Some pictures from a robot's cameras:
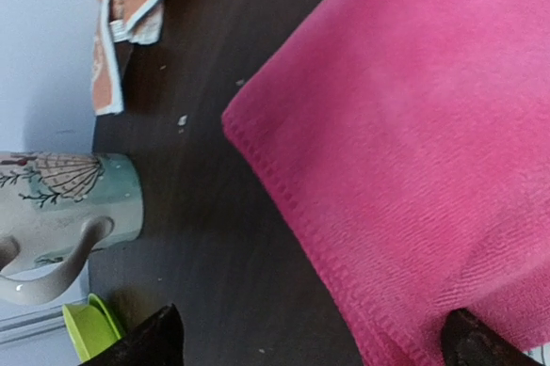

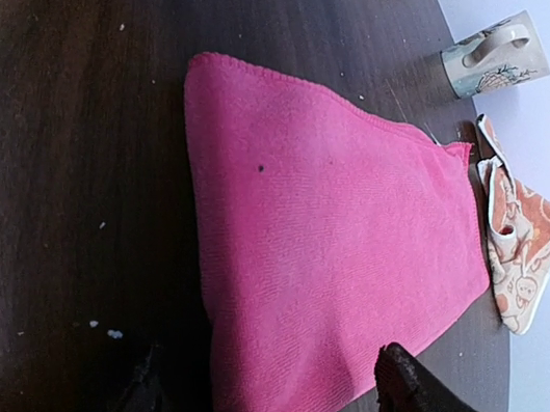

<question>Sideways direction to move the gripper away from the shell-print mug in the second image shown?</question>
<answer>Left.</answer>
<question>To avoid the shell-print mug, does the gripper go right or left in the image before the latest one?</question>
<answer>Right.</answer>
